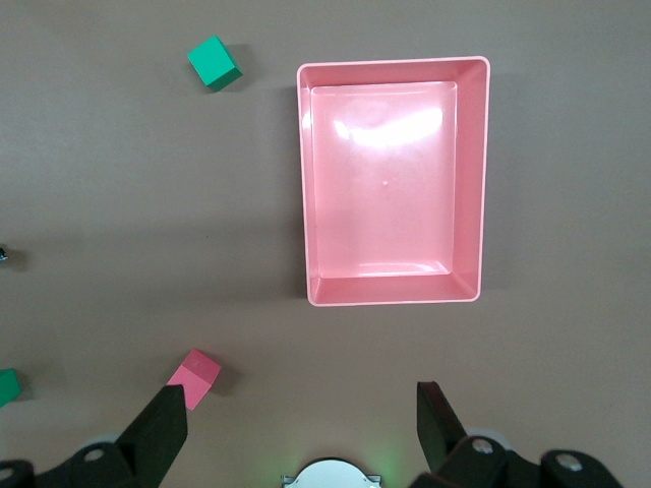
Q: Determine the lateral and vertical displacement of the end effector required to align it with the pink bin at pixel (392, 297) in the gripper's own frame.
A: 4.3 inches to the right, 2.5 inches down
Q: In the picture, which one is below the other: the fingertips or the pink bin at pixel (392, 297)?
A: the fingertips
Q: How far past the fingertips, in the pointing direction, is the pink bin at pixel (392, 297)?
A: about 15.9 inches
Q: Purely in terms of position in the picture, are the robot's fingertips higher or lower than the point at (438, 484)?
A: higher
